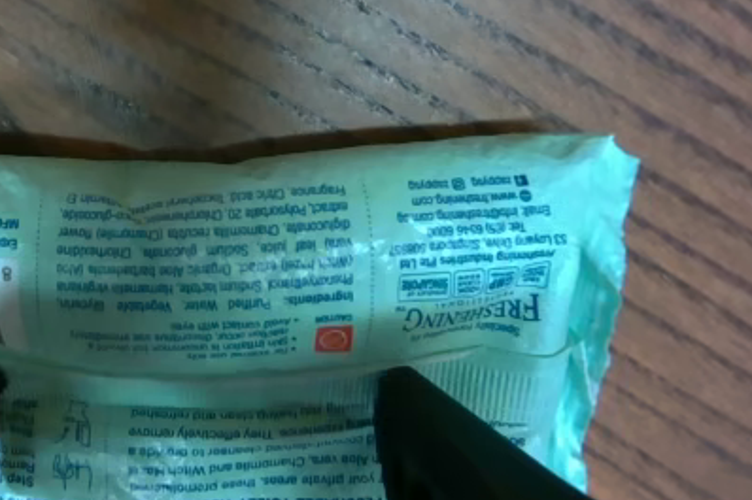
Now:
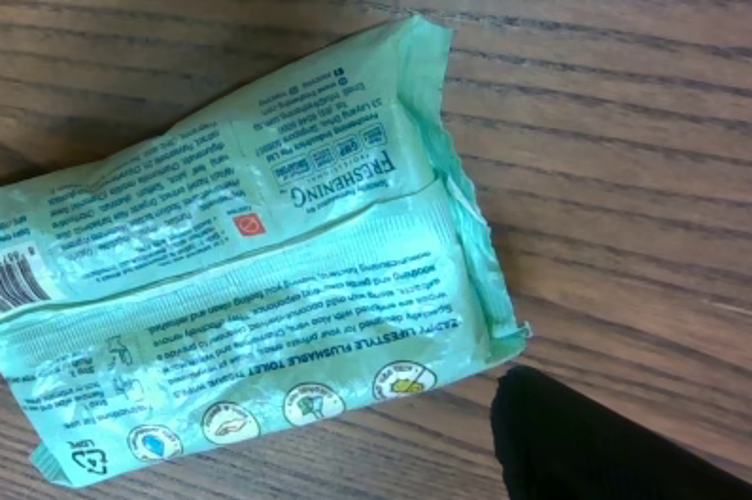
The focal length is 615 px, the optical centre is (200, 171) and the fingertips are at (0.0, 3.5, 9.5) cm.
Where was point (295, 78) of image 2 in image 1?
[461, 167]
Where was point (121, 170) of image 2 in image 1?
[192, 208]
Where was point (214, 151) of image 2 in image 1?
[334, 229]
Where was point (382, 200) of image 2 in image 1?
[501, 349]
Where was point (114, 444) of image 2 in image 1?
out of view
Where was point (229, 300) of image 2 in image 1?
[253, 410]
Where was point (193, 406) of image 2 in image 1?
out of view
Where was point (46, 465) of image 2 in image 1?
out of view
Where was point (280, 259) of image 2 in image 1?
[343, 385]
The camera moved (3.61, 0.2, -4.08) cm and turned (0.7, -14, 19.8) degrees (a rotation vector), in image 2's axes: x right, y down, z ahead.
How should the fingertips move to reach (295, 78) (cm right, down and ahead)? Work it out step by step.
Same point in image 1: (461, 167)
Lens distortion: small
With the camera's turn undone = (461, 167) rotated by (-0.7, 14, -19.8) degrees = (641, 45)
Disparity in x = 641 - 295 = 346 px
Pixels from centre = 641 - 200 = 441 px
Depth = (focal length * move right - pixels from centre * move ahead) / disparity = (615 * 3.61 - 441 * (-4.08)) / 346 = (2220.15 - (-1799.28)) / 346 = 4019.43 / 346 = 11.6 cm
Right of the camera = (x - centre x) * depth / focal length = (295 - 200) * 11.6 / 615 = 1.8 cm
Down from the camera = (y - centre y) * depth / focal length = (78 - 171) * 11.6 / 615 = -1.8 cm
From the fingertips = (right, down, depth) - fingertips = (1.8, -1.8, 11.6) - (0.0, 3.5, 9.5) = (1.8, -5.3, 2.1) cm
Would closing now pinch that exact spot? no
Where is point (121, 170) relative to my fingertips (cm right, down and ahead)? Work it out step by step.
Same point in image 1: (192, 208)
Lens distortion: small
With the camera's turn undone = (192, 208) rotated by (-0.7, 14, -19.8) degrees = (357, 191)
Disparity in x = 357 - 121 = 236 px
Pixels from centre = 357 - 200 = 157 px
Depth = (focal length * move right - pixels from centre * move ahead) / disparity = (615 * 3.61 - 157 * (-4.08)) / 236 = (2220.15 - (-640.56)) / 236 = 2860.71 / 236 = 12.1 cm
Right of the camera = (x - centre x) * depth / focal length = (121 - 200) * 12.1 / 615 = -1.6 cm
Down from the camera = (y - centre y) * depth / focal length = (170 - 171) * 12.1 / 615 = 0.0 cm
From the fingertips = (right, down, depth) - fingertips = (-1.6, 0.0, 12.1) - (0.0, 3.5, 9.5) = (-1.6, -3.5, 2.6) cm
Would closing now pinch that exact spot? no
